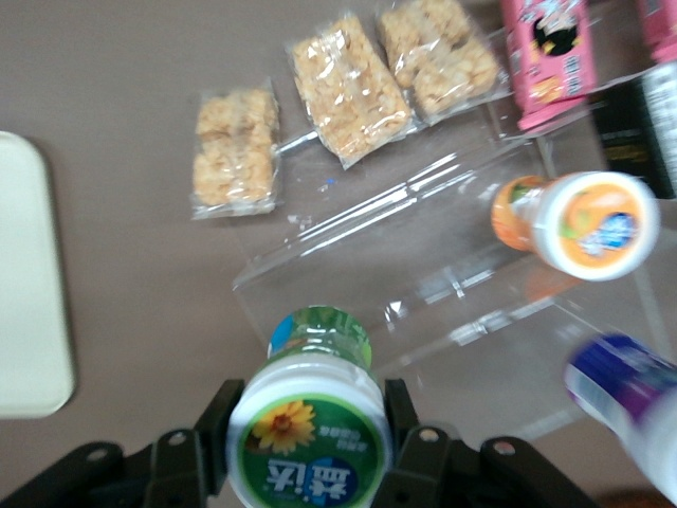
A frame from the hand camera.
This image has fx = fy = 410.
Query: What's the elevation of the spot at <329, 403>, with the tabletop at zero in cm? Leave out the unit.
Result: 25.8
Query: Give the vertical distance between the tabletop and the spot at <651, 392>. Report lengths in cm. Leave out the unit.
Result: 20.5
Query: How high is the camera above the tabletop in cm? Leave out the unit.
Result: 37.3
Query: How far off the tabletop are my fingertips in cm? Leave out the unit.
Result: 22.8
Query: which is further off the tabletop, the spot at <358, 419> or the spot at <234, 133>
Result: spot at <358, 419>
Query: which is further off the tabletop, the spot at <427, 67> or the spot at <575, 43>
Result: spot at <575, 43>
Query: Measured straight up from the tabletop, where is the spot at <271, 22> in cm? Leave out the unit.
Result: 0.0
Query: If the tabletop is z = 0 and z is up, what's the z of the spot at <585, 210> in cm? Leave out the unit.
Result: 16.9
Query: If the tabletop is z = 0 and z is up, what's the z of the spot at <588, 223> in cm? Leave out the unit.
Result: 16.9
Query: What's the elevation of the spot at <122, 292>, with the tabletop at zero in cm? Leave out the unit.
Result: 0.0
